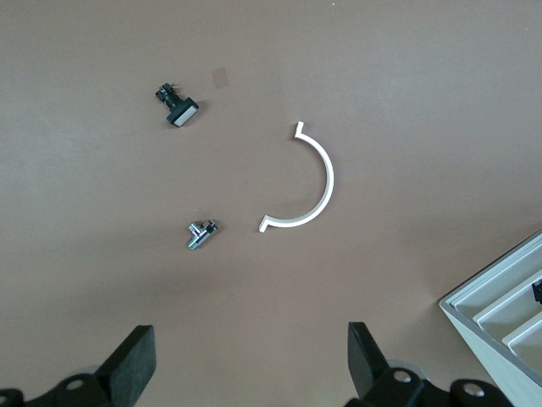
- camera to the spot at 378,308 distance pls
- 61.0 centimeters, roughly.
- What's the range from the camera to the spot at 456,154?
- 56.7 centimeters or so.
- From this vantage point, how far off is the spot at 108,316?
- 59.2 centimeters or so.
